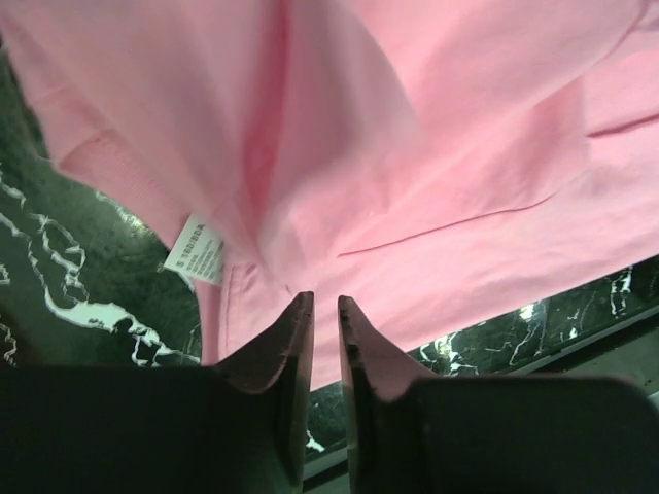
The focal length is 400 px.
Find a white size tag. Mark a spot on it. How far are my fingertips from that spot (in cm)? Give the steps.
Where the fingertips would meet: at (325, 302), depth ≈ 14.9 cm
White size tag: at (196, 256), depth ≈ 17.8 cm
Ahead = object depth − fingertip depth = 17.8 − 14.9 = 2.9 cm
Right of the fingertips ≈ -5.8 cm
Down from the fingertips ≈ -1.7 cm
Total distance = √(ahead² + right² + down²) = √(2.9² + (-5.8)² + (-1.7)²) = 6.7 cm
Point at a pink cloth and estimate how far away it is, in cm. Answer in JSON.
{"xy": [443, 164], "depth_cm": 17.5}
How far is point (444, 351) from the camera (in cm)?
28.4
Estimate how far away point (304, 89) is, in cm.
14.1
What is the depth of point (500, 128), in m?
0.178
